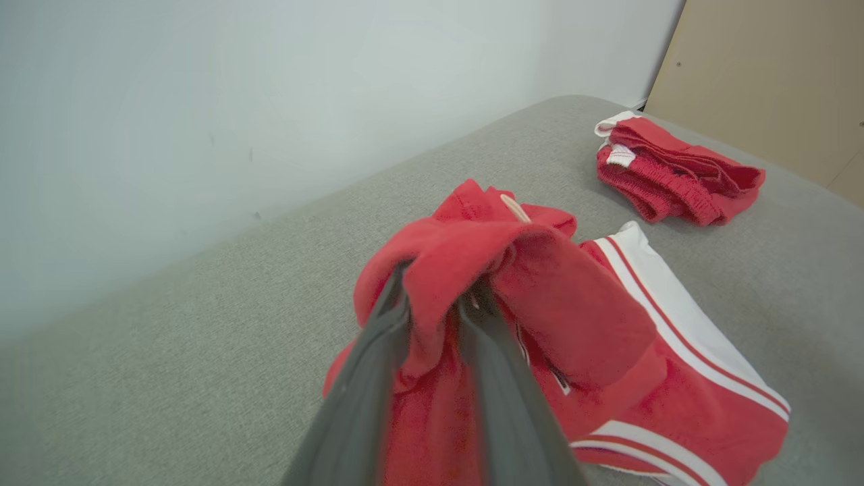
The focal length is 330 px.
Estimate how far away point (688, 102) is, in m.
1.118
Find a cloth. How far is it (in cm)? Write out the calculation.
Pixel: (673, 176)
Edges: (649, 222), (685, 142)
Size in pixels = √((685 - 649)² + (222 - 142)²) = 88 px
True size ≈ 7.8 cm
Depth = focal length · true size / size in pixels = 330 · 7.8 / 88 = 29.2 cm
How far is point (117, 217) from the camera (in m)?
0.371
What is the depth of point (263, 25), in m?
0.370
